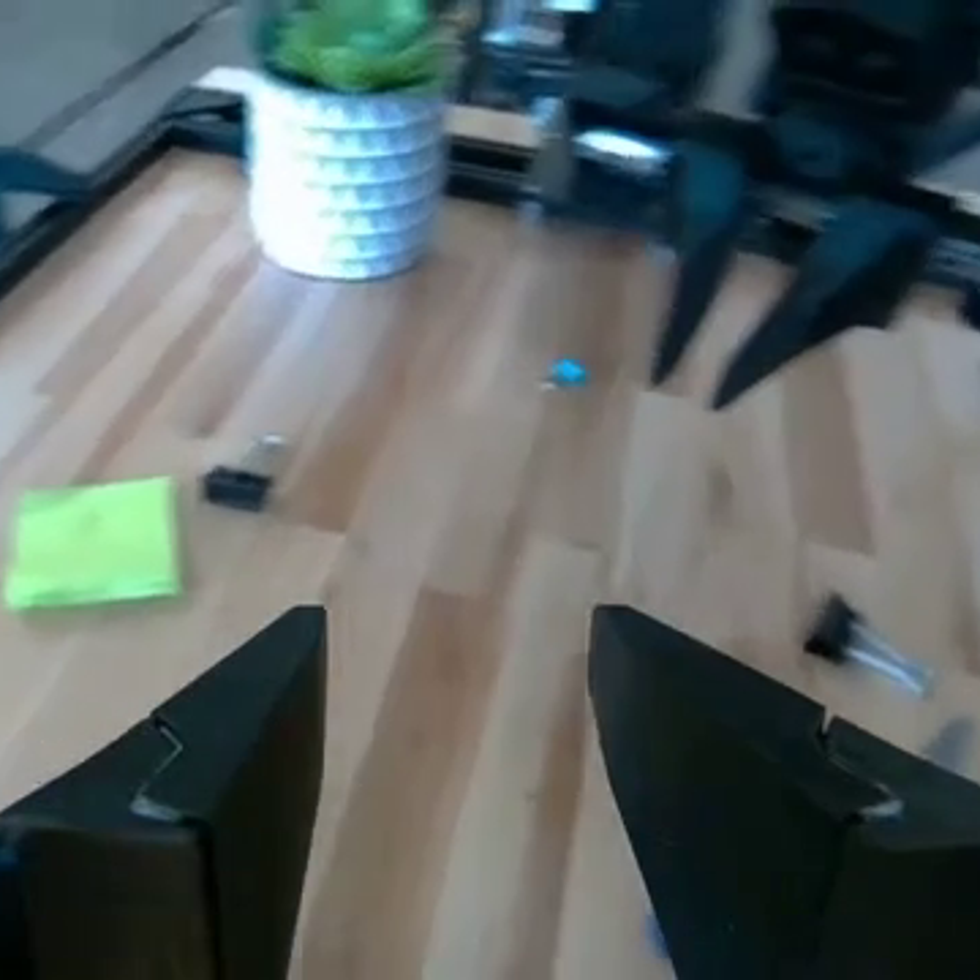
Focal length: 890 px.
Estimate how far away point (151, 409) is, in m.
0.51
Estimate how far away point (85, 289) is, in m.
0.59
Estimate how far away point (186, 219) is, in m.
0.67
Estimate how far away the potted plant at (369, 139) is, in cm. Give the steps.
Real size ≈ 12.8 cm
Opposite edges: (250, 132), (445, 144)
Apparent size = sqrt((445 - 250)^2 + (144 - 132)^2) = 195 px
Distance from the camera = focal length * real size / apparent size = 890 * 12.8 / 195 = 58.4 cm
